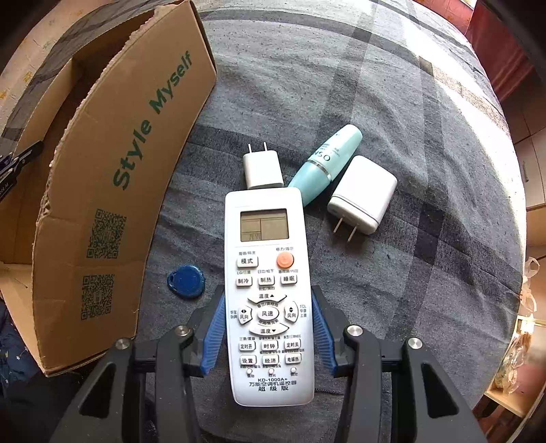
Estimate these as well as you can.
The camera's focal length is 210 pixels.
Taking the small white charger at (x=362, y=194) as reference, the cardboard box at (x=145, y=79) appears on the left side in the photo.
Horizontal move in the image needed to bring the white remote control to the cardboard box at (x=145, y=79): left.
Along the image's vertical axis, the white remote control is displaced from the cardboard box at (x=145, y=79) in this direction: down.
